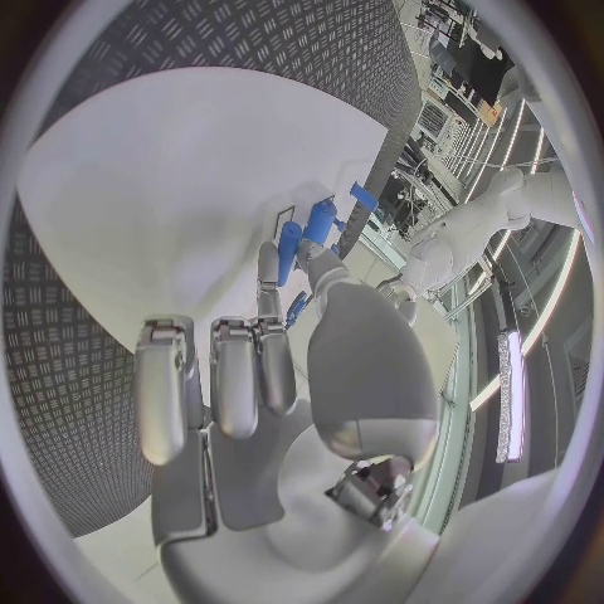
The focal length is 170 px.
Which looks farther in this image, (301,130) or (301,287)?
(301,287)

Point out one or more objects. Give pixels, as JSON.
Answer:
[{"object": "tall blue block", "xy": [291, 252]}]

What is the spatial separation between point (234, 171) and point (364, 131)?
0.585 feet

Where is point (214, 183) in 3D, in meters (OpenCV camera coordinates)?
(-0.040, -0.047, 0.071)

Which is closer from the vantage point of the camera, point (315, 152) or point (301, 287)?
point (315, 152)

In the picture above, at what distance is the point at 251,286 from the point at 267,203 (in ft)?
0.236

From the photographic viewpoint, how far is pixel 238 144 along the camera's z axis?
67 millimetres

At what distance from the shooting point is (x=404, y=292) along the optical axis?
0.322 meters

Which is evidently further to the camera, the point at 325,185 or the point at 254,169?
the point at 325,185

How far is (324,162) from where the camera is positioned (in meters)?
0.136

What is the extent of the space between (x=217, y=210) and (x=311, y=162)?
86mm

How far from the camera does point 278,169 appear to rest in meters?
0.100

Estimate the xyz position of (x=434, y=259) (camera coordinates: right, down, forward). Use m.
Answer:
(0.282, -0.067, 0.271)

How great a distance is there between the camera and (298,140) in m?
0.096

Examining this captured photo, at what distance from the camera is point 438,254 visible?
0.867 ft

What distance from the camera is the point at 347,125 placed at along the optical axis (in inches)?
4.91

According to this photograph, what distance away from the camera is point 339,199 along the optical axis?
0.218 meters

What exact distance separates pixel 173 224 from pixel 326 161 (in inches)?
5.37
